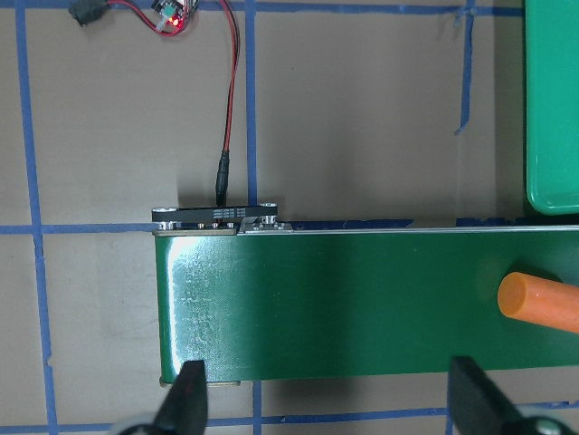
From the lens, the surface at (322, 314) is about 42.3 cm away.
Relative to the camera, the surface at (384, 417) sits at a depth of 52.1 cm.
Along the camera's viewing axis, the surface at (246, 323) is 41.8 cm out.
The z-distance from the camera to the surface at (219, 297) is 41.4 cm.
